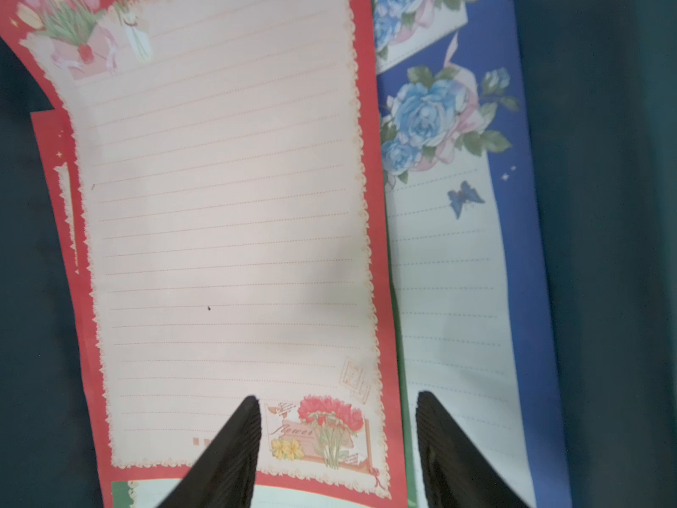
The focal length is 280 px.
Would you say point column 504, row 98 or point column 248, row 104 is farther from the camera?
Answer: Point column 248, row 104
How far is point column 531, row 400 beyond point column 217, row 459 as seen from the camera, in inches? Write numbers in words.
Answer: One inch
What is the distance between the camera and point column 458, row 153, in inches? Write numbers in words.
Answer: Four inches
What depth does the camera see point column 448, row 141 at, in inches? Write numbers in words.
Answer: Four inches
